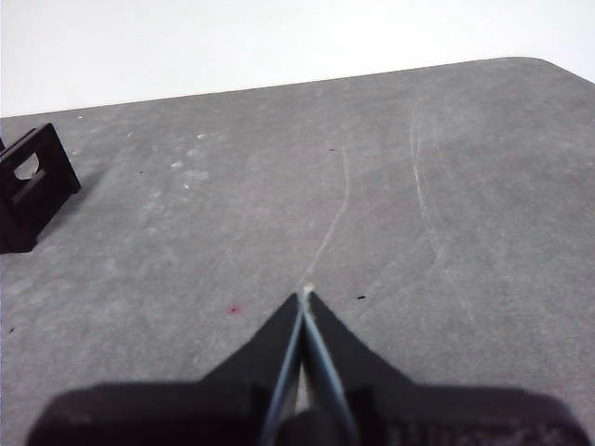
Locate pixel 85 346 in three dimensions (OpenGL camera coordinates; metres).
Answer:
(-0.147, -0.083, -0.281)

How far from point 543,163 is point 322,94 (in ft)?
1.170

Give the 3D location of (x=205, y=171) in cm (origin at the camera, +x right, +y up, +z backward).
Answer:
(-11.3, 5.7, -47.8)

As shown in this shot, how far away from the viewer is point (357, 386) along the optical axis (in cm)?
7.7

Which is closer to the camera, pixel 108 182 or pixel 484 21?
pixel 108 182

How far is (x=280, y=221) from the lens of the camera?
1.245 ft

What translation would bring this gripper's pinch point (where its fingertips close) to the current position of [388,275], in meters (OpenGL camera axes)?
(0.061, -0.014, -0.175)

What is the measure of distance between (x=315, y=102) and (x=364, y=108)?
0.270 ft

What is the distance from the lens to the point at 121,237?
0.384 meters

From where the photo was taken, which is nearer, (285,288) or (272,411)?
(272,411)

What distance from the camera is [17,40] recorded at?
658 mm

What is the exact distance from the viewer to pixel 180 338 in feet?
0.916

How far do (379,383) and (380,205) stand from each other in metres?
0.314

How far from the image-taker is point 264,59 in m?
0.691

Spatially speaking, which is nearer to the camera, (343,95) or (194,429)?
(194,429)

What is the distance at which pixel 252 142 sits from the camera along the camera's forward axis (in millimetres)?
533

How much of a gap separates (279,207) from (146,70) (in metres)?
0.445

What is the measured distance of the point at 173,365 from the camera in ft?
0.859

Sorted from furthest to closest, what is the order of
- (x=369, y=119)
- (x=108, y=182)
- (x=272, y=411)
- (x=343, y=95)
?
(x=343, y=95) → (x=369, y=119) → (x=108, y=182) → (x=272, y=411)

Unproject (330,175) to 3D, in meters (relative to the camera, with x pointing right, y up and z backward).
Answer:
(0.027, 0.049, -0.443)

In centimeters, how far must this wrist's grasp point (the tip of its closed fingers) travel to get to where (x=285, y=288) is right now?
17.7

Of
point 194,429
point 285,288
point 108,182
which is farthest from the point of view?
point 108,182

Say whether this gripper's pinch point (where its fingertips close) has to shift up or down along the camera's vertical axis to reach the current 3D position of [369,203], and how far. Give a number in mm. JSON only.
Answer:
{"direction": "up", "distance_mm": 42}

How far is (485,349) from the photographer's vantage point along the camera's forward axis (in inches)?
9.79

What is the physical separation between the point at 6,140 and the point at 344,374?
0.727 metres

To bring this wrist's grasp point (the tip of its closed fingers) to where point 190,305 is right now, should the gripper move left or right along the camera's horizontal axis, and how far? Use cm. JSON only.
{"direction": "left", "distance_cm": 8.3}

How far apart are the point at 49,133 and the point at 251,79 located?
1.187ft
